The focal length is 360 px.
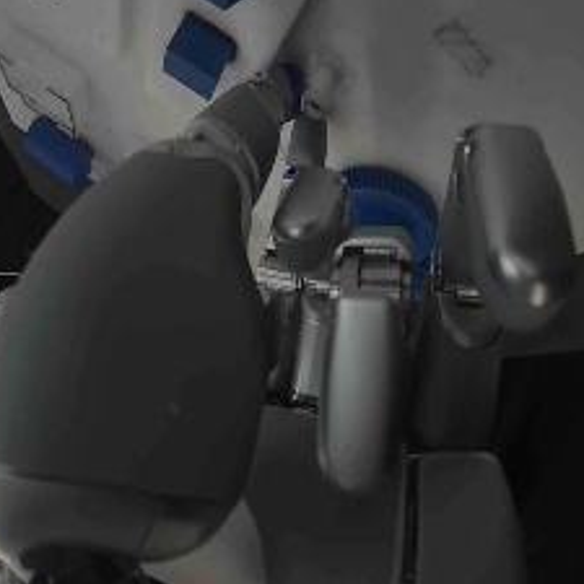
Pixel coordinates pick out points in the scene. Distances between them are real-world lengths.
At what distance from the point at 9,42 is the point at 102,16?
104 mm

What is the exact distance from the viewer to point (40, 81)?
0.162 metres

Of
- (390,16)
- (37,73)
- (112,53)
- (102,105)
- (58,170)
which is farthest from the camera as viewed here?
(58,170)

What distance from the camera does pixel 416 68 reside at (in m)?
0.110

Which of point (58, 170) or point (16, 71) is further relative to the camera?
point (58, 170)

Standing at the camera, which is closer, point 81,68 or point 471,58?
point 471,58

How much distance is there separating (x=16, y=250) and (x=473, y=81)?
5.257ft

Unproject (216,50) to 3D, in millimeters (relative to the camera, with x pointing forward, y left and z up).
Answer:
(111, 26, 69)

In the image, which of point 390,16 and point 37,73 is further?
point 37,73

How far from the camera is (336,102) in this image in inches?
5.33

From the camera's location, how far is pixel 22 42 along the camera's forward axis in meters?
0.153

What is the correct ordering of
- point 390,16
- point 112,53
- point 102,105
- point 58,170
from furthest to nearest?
point 58,170
point 102,105
point 112,53
point 390,16

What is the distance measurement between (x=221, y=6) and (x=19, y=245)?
155.8 cm

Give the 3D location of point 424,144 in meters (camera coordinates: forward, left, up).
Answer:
(0.138, -0.057, 0.047)

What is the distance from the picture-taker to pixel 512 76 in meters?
0.098

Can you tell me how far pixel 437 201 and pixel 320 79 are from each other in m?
0.080

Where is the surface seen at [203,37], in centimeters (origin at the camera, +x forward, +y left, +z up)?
(10.9, 3.0, 7.3)

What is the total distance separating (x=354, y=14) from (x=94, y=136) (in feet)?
0.752

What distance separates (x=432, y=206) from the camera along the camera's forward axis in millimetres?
163

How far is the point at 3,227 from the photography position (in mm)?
1127

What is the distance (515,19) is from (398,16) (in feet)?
0.123

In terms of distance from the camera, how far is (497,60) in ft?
0.315

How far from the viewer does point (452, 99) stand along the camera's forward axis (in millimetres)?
115
